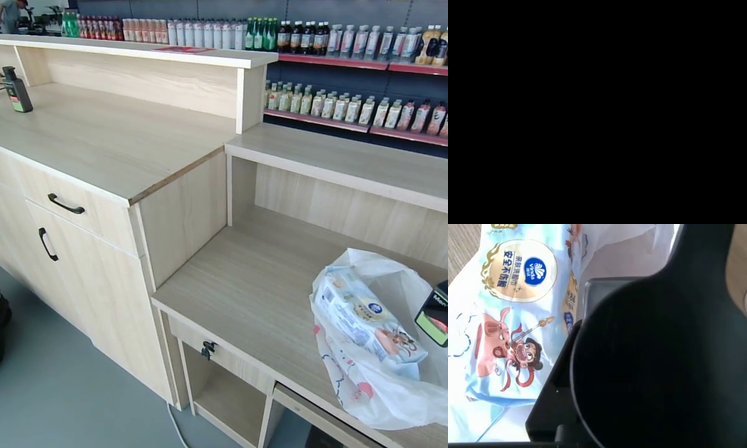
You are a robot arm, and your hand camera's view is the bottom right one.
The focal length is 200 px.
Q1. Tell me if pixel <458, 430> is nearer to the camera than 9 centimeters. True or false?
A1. false

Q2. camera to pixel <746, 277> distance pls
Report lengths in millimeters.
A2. 285 millimeters

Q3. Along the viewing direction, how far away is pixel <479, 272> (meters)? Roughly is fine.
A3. 0.16 meters

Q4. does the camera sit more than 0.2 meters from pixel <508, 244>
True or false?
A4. false

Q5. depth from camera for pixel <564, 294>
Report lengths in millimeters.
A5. 170 millimeters

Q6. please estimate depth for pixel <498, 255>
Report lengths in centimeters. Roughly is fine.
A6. 16 centimeters

